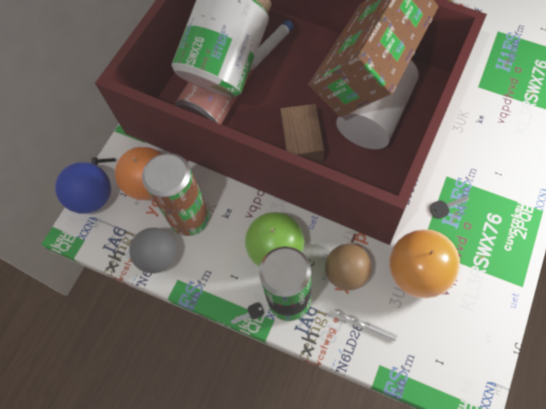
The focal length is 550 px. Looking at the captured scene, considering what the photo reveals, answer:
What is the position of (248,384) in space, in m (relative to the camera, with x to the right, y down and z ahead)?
(-0.057, 0.426, 1.294)

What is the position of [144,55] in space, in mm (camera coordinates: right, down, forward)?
(-168, -195, 729)

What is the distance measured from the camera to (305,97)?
78.9 cm

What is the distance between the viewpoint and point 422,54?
78.6 centimetres

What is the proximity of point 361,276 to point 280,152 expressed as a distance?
0.172 meters

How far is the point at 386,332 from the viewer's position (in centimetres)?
64.5

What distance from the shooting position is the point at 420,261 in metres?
0.609

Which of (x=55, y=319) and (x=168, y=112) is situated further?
(x=55, y=319)

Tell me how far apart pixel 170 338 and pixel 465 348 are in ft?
2.856

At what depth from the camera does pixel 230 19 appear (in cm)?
63.9

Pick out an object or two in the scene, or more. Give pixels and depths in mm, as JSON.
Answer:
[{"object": "ball", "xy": [153, 250], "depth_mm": 656}, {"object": "block", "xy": [303, 132], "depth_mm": 722}, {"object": "can", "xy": [176, 193], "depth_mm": 600}]

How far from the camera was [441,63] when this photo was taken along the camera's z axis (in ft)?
2.574

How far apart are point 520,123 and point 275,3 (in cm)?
40.7

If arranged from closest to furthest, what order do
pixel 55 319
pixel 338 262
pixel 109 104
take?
pixel 338 262 < pixel 109 104 < pixel 55 319

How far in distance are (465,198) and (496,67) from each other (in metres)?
0.227

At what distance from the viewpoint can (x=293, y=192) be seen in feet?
2.264

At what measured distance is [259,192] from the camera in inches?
29.01

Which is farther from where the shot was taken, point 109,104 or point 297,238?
point 109,104
